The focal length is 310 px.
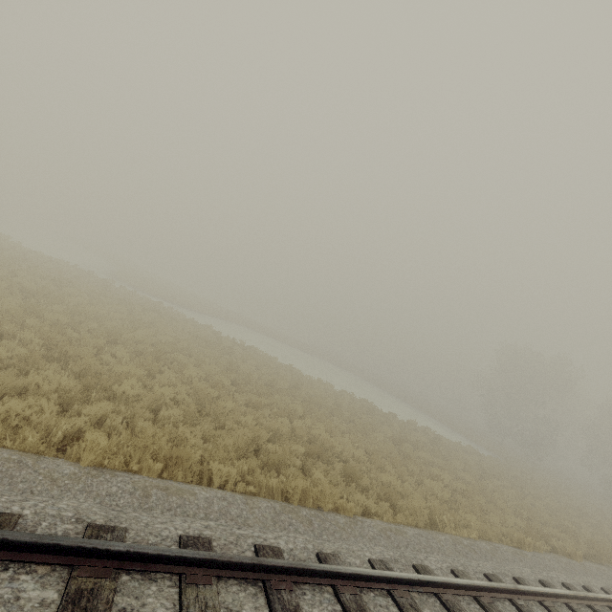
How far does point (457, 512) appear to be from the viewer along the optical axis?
1052 centimetres

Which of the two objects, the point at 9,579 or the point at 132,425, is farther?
the point at 132,425

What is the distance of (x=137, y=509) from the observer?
4285 millimetres

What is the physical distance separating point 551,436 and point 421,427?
25.2 meters

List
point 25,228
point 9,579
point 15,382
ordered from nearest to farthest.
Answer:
1. point 9,579
2. point 15,382
3. point 25,228

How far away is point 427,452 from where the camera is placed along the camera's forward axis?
16484 mm

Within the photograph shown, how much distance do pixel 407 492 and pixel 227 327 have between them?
28674 millimetres

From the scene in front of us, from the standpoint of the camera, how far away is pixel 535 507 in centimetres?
1659

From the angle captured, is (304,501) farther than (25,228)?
No

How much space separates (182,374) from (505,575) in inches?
417

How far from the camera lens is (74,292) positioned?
1504cm

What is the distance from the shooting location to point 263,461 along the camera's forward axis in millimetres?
7887

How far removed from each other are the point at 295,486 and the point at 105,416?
445cm

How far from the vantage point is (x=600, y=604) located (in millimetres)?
7371

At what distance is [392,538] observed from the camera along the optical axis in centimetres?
650

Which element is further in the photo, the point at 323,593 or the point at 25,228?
the point at 25,228

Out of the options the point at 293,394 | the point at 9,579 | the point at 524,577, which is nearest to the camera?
the point at 9,579

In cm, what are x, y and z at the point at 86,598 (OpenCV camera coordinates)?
(-201, 268, 281)

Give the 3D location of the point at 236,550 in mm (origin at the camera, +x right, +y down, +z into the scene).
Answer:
(-945, 3331, 4172)

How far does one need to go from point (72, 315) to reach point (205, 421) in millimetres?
8054

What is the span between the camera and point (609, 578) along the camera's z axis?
10148mm
